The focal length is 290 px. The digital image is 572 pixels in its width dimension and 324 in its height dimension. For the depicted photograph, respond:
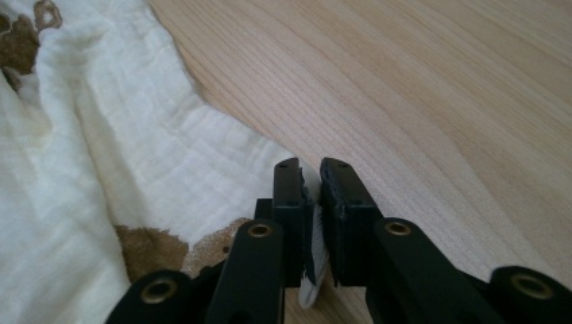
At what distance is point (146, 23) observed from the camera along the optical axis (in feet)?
0.52

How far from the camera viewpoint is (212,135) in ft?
0.35

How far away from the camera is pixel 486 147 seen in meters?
0.12

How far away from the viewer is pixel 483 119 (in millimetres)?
122

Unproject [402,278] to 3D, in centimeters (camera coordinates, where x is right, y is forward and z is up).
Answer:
(2.2, 5.4, -2.2)

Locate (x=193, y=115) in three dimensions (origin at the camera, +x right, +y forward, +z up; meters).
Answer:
(-0.036, 0.114, 0.018)

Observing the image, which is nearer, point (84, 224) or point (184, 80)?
point (84, 224)

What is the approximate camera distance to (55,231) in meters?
0.09

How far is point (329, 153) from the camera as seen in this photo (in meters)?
0.12

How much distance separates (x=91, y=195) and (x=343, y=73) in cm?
11.2

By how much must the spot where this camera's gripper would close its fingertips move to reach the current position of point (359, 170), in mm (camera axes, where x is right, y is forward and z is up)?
(21, 4, 3)

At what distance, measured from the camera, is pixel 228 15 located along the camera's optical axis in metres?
0.16

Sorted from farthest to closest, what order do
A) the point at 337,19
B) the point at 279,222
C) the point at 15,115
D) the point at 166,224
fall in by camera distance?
1. the point at 337,19
2. the point at 15,115
3. the point at 166,224
4. the point at 279,222

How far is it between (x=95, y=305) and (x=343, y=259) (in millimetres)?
71

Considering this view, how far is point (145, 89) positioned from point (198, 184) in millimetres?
59

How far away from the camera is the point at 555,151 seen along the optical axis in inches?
4.51

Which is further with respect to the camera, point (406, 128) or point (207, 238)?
point (406, 128)

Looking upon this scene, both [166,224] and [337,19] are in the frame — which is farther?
[337,19]

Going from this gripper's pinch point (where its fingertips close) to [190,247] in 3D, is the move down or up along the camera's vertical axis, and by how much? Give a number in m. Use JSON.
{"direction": "down", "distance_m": 0.020}

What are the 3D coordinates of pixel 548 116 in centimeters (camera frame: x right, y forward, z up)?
(10.9, 12.1, 1.9)

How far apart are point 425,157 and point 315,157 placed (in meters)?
0.04

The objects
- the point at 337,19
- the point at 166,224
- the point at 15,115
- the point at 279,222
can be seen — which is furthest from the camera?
the point at 337,19

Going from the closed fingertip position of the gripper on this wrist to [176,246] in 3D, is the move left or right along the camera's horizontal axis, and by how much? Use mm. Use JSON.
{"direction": "left", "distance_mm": 42}

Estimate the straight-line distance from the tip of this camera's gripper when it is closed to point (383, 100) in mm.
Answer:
51

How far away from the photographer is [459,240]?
10.4cm

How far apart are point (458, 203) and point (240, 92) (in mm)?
101

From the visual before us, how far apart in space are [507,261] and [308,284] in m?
0.07
